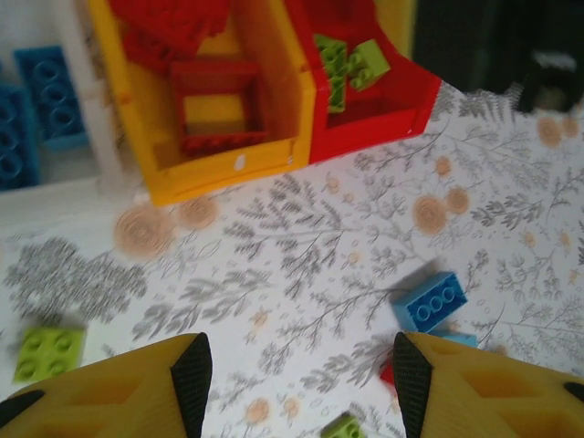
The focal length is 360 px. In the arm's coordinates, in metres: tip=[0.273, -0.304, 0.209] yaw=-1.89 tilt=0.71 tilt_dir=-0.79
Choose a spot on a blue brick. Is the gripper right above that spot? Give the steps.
Blue brick: at (430, 301)
Going straight down, the gripper lands at: (209, 306)
Gap right in the picture ≈ 0.187 m
Gap up in the picture ≈ -0.002 m
Picture right, in the arm's axes = (cos(yaw), sin(yaw)) = (cos(-1.89), sin(-1.89)) = (-0.314, -0.949)
Picture up, in the arm's axes = (-sin(yaw), cos(yaw)) = (0.949, -0.314)
Move = gap right * picture right + gap up * picture up = 0.187 * (-0.314, -0.949) + (-0.002) * (0.949, -0.314) = (-0.061, -0.177) m
New position = tip + move = (0.273, -0.304) + (-0.061, -0.177) = (0.212, -0.481) m
Distance to move = sqrt((-0.061)^2 + (-0.177)^2) = 0.187 m
Lined up (within 0.02 m)? 0.187 >= 0.02, so no
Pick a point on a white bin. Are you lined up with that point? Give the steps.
White bin: at (96, 137)
Going straight down, the gripper lands at: (209, 306)
Gap right in the picture ≈ -0.072 m
Gap up in the picture ≈ 0.097 m
Picture right, in the arm's axes = (cos(yaw), sin(yaw)) = (cos(-1.89), sin(-1.89)) = (-0.314, -0.949)
Picture up, in the arm's axes = (-sin(yaw), cos(yaw)) = (0.949, -0.314)
Move = gap right * picture right + gap up * picture up = -0.072 * (-0.314, -0.949) + 0.097 * (0.949, -0.314) = (0.115, 0.038) m
New position = tip + move = (0.273, -0.304) + (0.115, 0.038) = (0.388, -0.266) m
Distance to move = sqrt(0.115^2 + 0.038^2) = 0.121 m
Lined up (within 0.02 m)? 0.121 >= 0.02, so no
